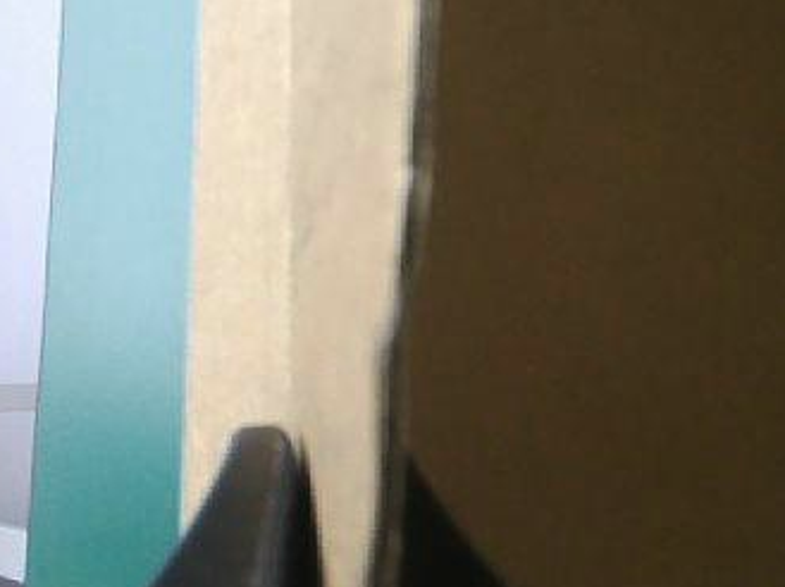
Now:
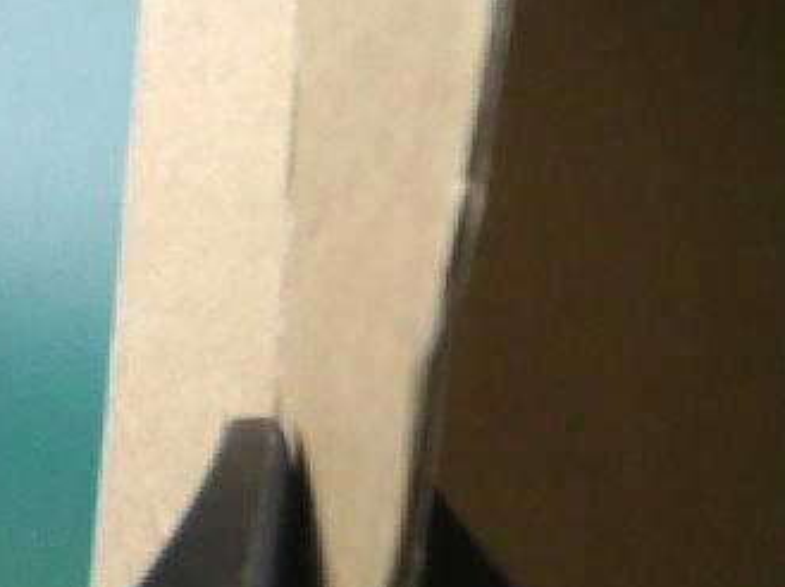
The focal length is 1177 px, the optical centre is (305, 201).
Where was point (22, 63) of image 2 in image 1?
[146, 197]
